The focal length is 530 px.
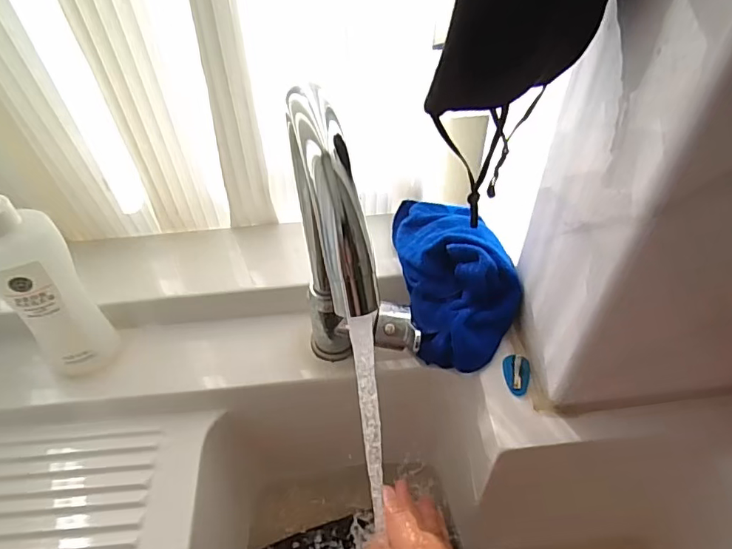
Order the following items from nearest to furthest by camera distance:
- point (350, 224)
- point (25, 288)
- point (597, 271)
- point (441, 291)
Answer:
1. point (350, 224)
2. point (597, 271)
3. point (25, 288)
4. point (441, 291)

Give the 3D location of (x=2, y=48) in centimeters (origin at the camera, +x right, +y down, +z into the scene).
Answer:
(-28.2, -17.5, 40.8)

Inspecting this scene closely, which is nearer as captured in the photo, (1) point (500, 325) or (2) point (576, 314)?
(2) point (576, 314)

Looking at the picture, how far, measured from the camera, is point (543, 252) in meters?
0.420

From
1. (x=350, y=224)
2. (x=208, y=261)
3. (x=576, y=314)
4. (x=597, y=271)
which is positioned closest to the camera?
(x=350, y=224)

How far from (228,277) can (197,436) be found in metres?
0.223

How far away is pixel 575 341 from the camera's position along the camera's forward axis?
1.238 feet

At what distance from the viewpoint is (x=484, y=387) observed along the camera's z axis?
0.451 m

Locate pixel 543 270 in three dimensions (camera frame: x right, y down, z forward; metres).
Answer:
(0.143, -0.003, 0.423)

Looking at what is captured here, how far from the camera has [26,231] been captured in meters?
0.405

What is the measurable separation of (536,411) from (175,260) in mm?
430

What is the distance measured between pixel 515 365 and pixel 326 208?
0.285 m

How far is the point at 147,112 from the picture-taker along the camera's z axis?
47.5cm

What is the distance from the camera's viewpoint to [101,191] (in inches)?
21.02

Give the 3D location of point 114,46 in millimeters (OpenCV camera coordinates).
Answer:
(-203, -184, 425)

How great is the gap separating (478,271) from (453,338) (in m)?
0.063

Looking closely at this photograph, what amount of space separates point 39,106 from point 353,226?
368 mm

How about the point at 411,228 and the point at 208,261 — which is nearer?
the point at 411,228

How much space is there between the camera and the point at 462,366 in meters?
0.462

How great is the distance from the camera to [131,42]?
0.425 metres

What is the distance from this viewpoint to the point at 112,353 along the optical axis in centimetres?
51.5

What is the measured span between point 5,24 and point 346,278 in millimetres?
359

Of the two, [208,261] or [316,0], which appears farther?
[208,261]
